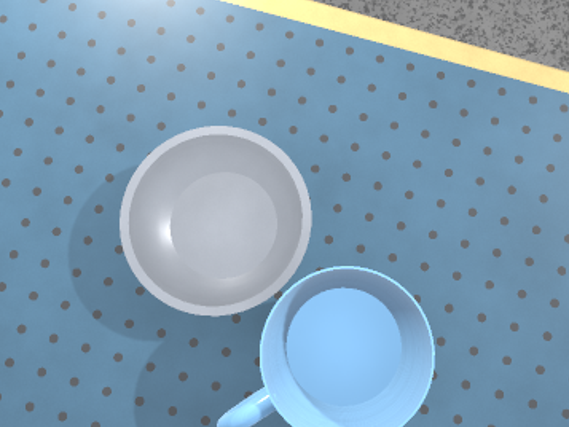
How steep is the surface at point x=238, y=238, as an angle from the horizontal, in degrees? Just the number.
0

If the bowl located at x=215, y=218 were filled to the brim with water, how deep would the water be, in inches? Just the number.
1

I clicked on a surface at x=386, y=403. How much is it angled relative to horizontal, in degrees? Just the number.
81

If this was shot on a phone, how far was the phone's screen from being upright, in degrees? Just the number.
81

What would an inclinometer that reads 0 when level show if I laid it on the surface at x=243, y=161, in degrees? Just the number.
47

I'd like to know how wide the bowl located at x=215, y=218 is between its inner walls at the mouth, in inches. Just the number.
4

